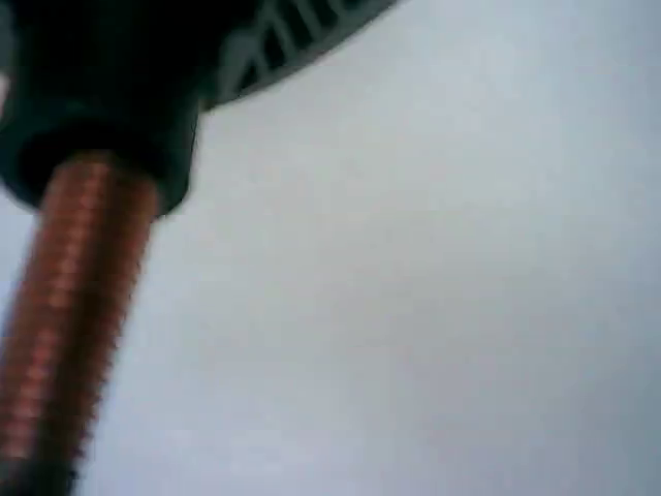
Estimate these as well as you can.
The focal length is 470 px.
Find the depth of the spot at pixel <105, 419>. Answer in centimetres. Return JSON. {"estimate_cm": 21.2}
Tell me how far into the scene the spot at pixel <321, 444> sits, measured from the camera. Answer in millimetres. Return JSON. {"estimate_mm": 218}
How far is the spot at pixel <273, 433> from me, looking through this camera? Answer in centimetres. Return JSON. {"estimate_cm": 21.9}
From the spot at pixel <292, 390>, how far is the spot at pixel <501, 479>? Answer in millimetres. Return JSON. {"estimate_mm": 105}
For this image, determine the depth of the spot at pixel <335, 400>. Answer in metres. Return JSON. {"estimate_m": 0.233}
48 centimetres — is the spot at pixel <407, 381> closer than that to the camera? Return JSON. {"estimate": true}
